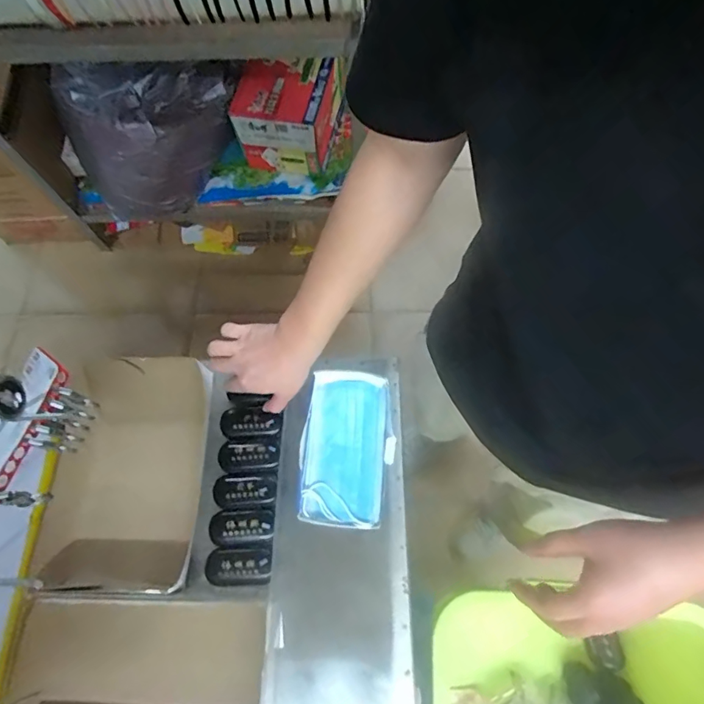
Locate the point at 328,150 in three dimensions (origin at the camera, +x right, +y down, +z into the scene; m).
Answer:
(-0.078, -0.675, 1.519)

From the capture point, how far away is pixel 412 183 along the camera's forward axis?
419 mm

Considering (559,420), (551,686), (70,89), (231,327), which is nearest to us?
(559,420)

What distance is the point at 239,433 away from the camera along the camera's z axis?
61.4 cm

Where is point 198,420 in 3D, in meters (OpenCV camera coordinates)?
(-0.218, 0.098, 0.645)

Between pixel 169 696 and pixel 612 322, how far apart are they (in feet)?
2.131

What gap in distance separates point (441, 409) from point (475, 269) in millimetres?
236

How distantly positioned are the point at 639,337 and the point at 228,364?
1.480 ft

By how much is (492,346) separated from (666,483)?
211 mm

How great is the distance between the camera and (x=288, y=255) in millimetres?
1597

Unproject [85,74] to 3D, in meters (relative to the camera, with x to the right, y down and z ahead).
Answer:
(-0.729, -0.760, 1.237)

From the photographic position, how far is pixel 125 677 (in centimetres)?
54.2

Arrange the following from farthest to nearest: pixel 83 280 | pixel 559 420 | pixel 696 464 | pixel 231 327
pixel 83 280, pixel 231 327, pixel 559 420, pixel 696 464

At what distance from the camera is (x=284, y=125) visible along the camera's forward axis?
1.343 meters

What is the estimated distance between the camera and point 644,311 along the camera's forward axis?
443 mm

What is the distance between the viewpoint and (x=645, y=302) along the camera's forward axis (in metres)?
0.440

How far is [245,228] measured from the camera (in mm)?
1548

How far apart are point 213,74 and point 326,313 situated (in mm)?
1150

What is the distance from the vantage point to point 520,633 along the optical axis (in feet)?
2.723

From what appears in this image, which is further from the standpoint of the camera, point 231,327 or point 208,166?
point 208,166

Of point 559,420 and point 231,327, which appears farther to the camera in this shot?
point 231,327

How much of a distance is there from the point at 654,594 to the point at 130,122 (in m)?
1.413
